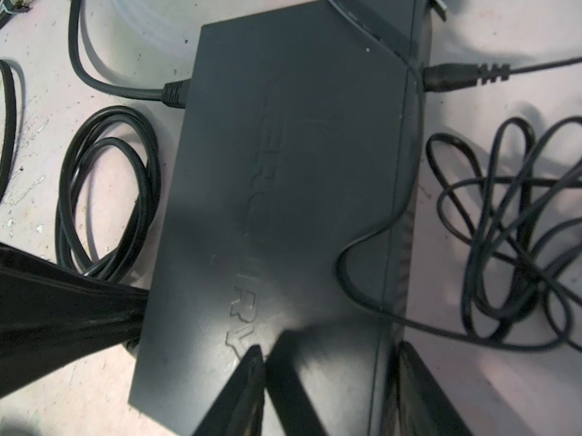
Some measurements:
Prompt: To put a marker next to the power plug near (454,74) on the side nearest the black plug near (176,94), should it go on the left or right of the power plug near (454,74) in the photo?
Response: left

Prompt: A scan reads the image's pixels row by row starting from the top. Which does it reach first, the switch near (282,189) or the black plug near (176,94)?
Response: the black plug

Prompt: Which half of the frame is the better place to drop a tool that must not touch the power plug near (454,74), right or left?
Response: left

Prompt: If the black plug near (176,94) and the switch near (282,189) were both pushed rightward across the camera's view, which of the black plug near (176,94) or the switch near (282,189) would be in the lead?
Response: the switch

